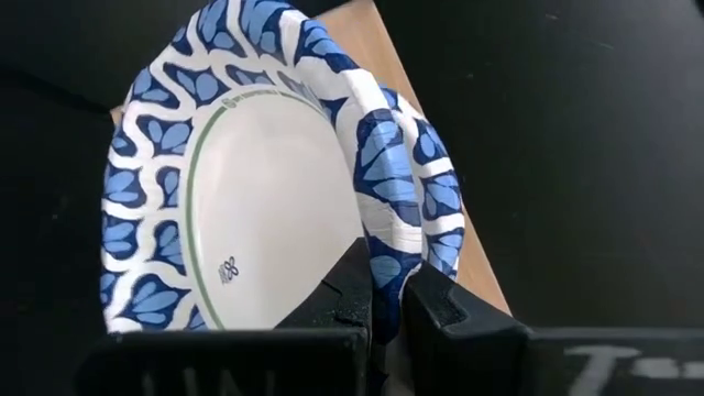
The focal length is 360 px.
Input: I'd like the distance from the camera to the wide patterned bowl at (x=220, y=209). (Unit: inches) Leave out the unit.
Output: 7.2
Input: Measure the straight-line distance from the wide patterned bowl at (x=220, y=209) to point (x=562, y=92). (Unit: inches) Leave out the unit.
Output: 9.7
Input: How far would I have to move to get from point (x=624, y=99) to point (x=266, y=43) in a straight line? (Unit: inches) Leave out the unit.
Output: 10.3
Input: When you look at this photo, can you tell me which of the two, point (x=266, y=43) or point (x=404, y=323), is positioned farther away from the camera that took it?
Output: point (x=266, y=43)
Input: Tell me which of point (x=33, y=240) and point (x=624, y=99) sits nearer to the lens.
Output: point (x=624, y=99)
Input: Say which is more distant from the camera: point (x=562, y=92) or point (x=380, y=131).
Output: point (x=562, y=92)
